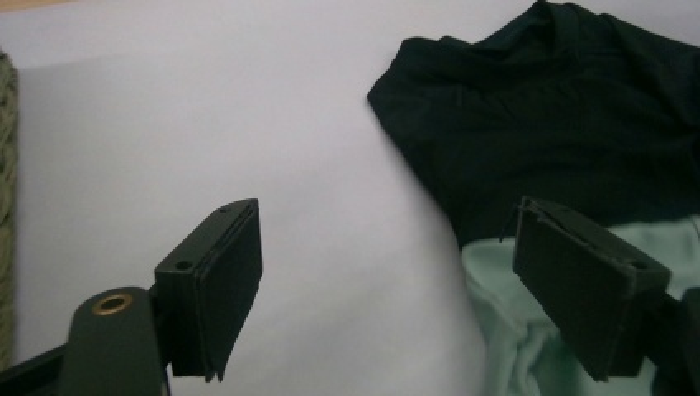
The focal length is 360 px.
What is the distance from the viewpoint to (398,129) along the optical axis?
0.654 ft

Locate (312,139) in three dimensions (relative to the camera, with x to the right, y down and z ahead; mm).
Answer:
(-22, -34, 208)

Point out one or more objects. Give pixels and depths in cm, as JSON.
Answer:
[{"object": "mint sleeve", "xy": [510, 329], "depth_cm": 11.2}]

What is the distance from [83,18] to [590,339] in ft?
1.218

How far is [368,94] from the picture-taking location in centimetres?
22.8

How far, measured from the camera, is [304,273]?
0.159 meters

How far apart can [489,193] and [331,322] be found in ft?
0.275

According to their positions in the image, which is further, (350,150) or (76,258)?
(350,150)

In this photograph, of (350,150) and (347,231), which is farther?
(350,150)

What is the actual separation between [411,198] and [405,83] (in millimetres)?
86

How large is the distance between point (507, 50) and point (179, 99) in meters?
0.228

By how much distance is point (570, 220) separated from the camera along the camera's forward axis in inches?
3.18

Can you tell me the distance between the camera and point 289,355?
0.453 feet

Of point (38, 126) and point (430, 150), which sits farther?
point (38, 126)

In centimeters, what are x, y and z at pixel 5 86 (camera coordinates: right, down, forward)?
(-20.2, -6.5, 20.8)

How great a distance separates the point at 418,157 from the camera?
0.183 metres

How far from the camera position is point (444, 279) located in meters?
0.159

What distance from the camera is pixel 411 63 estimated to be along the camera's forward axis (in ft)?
0.770
